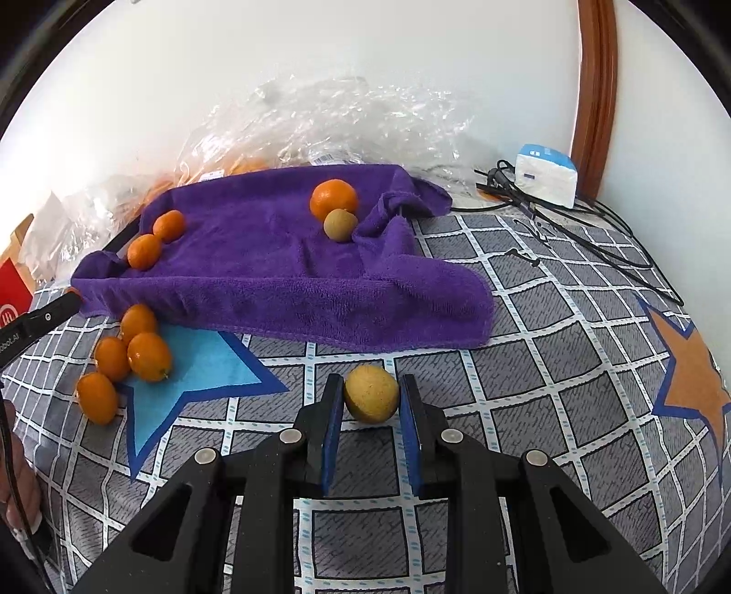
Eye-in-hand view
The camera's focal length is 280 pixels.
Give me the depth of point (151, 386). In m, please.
approx. 0.136 m

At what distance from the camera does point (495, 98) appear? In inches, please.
approx. 13.3 in

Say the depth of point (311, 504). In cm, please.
approx. 9.6 cm

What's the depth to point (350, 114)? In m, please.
approx. 0.317 m

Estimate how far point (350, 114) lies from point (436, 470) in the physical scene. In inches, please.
approx. 15.8 in

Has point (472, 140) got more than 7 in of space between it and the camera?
yes

